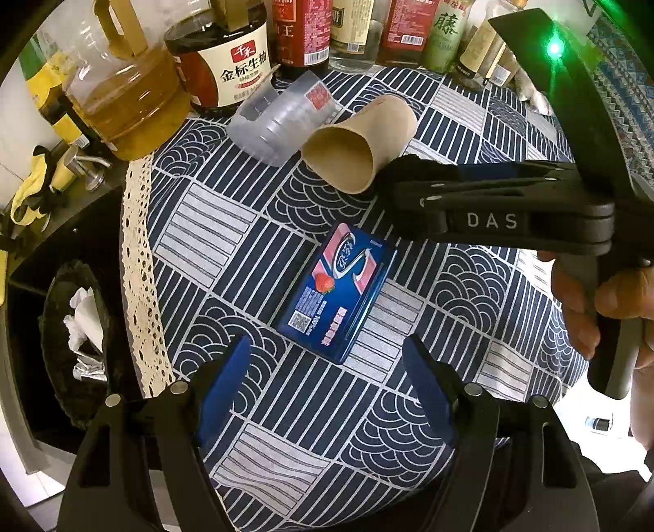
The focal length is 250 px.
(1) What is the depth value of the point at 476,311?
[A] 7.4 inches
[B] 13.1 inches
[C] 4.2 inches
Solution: A
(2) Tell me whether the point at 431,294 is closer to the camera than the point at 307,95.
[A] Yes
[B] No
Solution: B
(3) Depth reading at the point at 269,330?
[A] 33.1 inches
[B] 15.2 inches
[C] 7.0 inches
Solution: C
